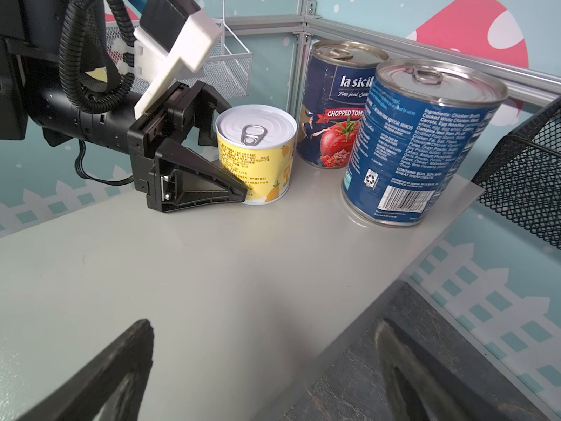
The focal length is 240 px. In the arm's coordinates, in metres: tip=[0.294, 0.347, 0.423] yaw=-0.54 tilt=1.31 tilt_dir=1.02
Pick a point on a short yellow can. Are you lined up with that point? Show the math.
Short yellow can: pixel (256, 130)
Going straight down, the gripper lands at: (254, 380)
Offset right in the image: about -0.004 m
Offset up in the image: about 0.163 m
Image right, in the arm's axes = (cos(yaw), sin(yaw)) = (cos(-0.54), sin(-0.54)) = (0.858, -0.514)
Image up, in the arm's axes = (-sin(yaw), cos(yaw)) = (0.514, 0.858)
Move = offset right * image right + offset up * image up = -0.004 * (0.858, -0.514) + 0.163 * (0.514, 0.858) = (0.080, 0.142) m
New position = tip + move = (0.294, 0.347) + (0.080, 0.142) = (0.374, 0.489) m
Length of the move = sqrt(0.080^2 + 0.142^2) = 0.163 m
Lined up (within 0.02 m)? 0.163 >= 0.02, so no
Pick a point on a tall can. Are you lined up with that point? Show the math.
Tall can: pixel (432, 104)
Going straight down, the gripper lands at: (254, 380)
Offset right in the image: about 0.104 m
Offset up in the image: about 0.111 m
Image right, in the arm's axes = (cos(yaw), sin(yaw)) = (cos(-0.54), sin(-0.54)) = (0.858, -0.514)
Image up, in the arm's axes = (-sin(yaw), cos(yaw)) = (0.514, 0.858)
Move = offset right * image right + offset up * image up = 0.104 * (0.858, -0.514) + 0.111 * (0.514, 0.858) = (0.146, 0.042) m
New position = tip + move = (0.294, 0.347) + (0.146, 0.042) = (0.440, 0.389) m
Length of the move = sqrt(0.146^2 + 0.042^2) = 0.152 m
Lined up (within 0.02 m)? 0.152 >= 0.02, so no
